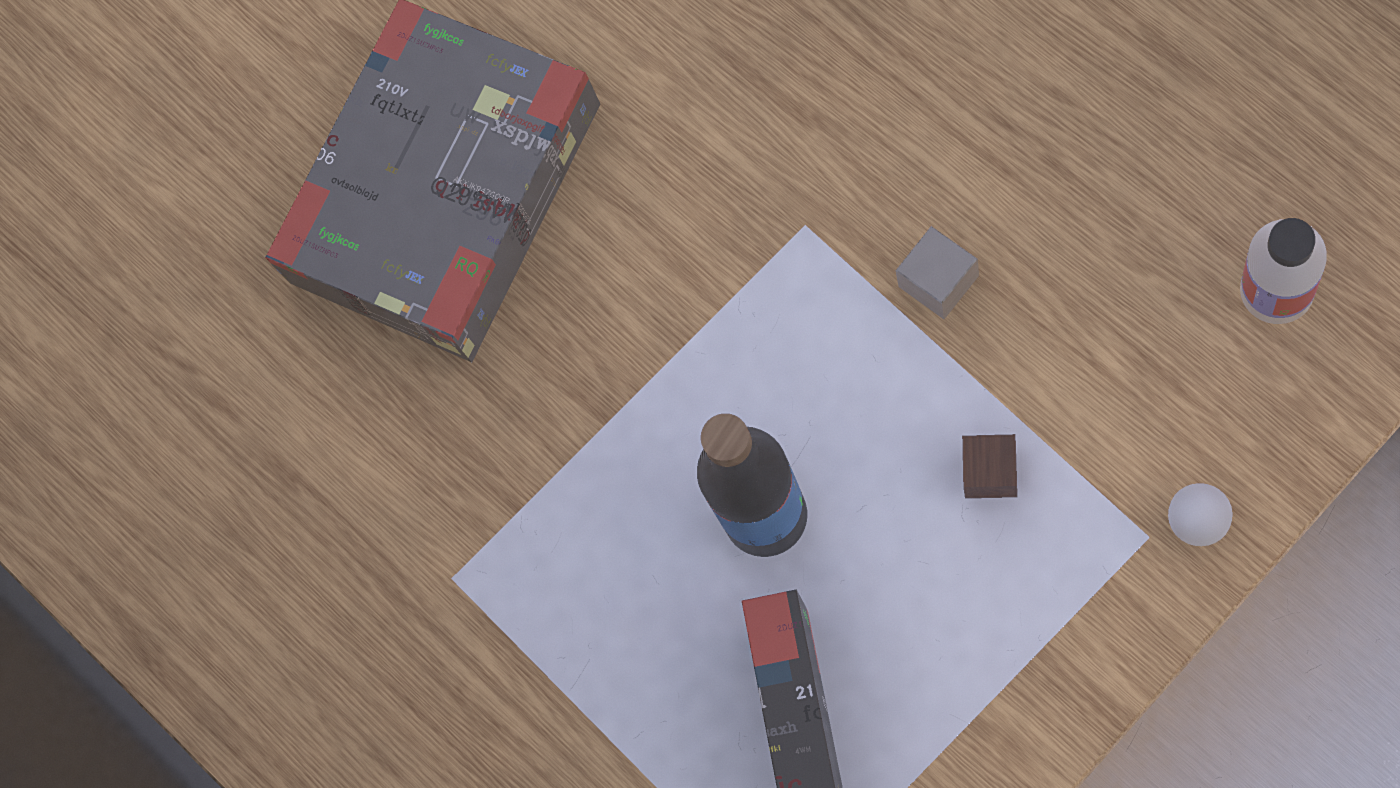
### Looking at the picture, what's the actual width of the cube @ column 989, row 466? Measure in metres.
0.04 metres

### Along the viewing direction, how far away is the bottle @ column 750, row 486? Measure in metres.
1.59 metres

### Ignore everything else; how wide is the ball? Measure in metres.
0.04 metres

